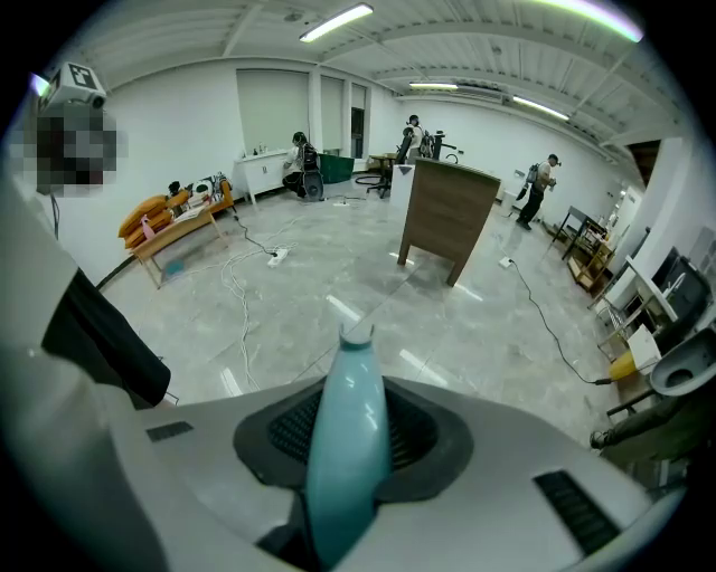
the surface at (310, 275) or the brown desk at pixel (446, 219) nearer to camera The brown desk at pixel (446, 219)
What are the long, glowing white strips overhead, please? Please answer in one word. Lights
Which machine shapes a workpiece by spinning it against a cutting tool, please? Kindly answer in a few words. A lathe
Is the surface at (213, 364) nearer the camera than the surface at (247, 173), or is it the reverse? The surface at (213, 364)
How far away does the surface at (318, 245) sit from the point where this was shot? Roughly 4.8 ft
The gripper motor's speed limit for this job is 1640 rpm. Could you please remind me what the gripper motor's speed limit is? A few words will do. 1640 rpm
Report the point-to-point distance between the surface at (247, 173) and the brown desk at pixel (446, 219). Roughly 9.8 ft
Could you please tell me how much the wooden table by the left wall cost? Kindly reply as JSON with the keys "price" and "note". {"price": null, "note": "The price can't be told from the photo."}
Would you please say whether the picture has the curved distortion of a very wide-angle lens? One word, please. Yes
